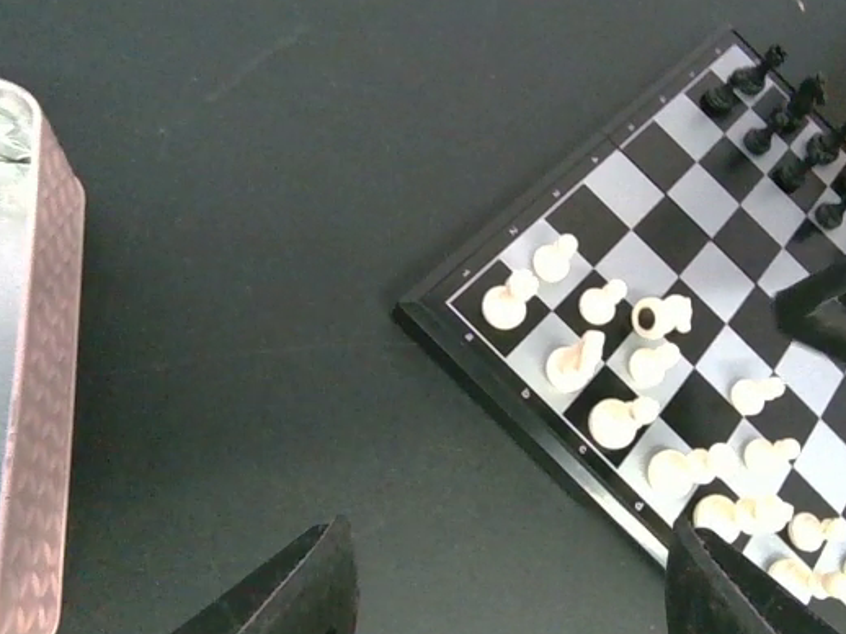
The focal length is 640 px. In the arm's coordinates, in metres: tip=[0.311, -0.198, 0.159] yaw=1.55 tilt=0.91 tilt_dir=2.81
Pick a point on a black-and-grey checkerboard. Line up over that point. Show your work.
Black-and-grey checkerboard: pixel (673, 211)
Going straight down, the gripper lands at: (364, 587)
Gap right in the picture ≈ 0.130 m
Gap up in the picture ≈ 0.174 m
Picture right, in the arm's axes = (cos(yaw), sin(yaw)) = (cos(1.55), sin(1.55)) = (0.021, 1.000)
Picture up, in the arm's axes = (-sin(yaw), cos(yaw)) = (-1.000, 0.021)
Move = gap right × picture right + gap up × picture up = 0.130 × (0.021, 1.000) + 0.174 × (-1.000, 0.021) = (-0.171, 0.134) m
Target = tip + move = (0.311, -0.198) + (-0.171, 0.134) = (0.140, -0.064) m
Length of the move = √((-0.171)² + 0.134²) = 0.217 m
Lined up before moving (within 0.02 m)? 0.217 ≥ 0.02, so no
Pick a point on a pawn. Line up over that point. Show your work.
Pawn: pixel (505, 301)
Going straight down, the gripper lands at: (364, 587)
Gap right in the picture ≈ 0.042 m
Gap up in the picture ≈ 0.108 m
Picture right, in the arm's axes = (cos(yaw), sin(yaw)) = (cos(1.55), sin(1.55)) = (0.021, 1.000)
Picture up, in the arm's axes = (-sin(yaw), cos(yaw)) = (-1.000, 0.021)
Move = gap right × picture right + gap up × picture up = 0.042 × (0.021, 1.000) + 0.108 × (-1.000, 0.021) = (-0.107, 0.044) m
Target = tip + move = (0.311, -0.198) + (-0.107, 0.044) = (0.204, -0.154) m
Length of the move = √((-0.107)² + 0.044²) = 0.116 m
Lined up before moving (within 0.02 m)? 0.116 ≥ 0.02, so no
